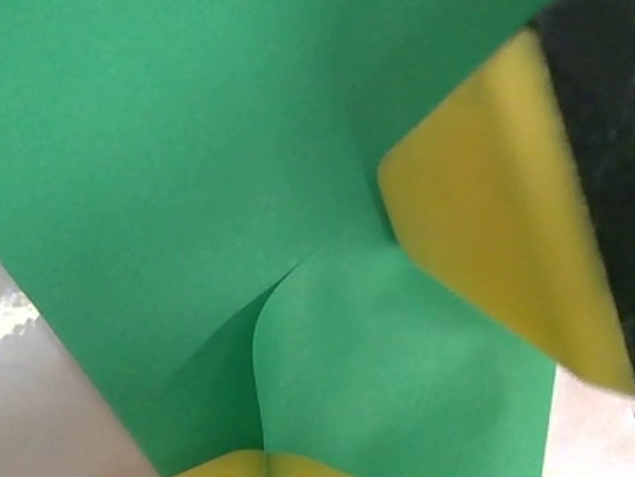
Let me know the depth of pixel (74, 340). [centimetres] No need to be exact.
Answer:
9 centimetres.
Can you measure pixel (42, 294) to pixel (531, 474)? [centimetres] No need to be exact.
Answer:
8 centimetres.
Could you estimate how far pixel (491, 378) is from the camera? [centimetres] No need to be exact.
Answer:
10 centimetres.
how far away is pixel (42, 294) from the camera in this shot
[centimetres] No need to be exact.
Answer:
9 centimetres.
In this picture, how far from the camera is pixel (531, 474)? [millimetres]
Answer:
105 millimetres.
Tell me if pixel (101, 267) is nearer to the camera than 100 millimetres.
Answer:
Yes.
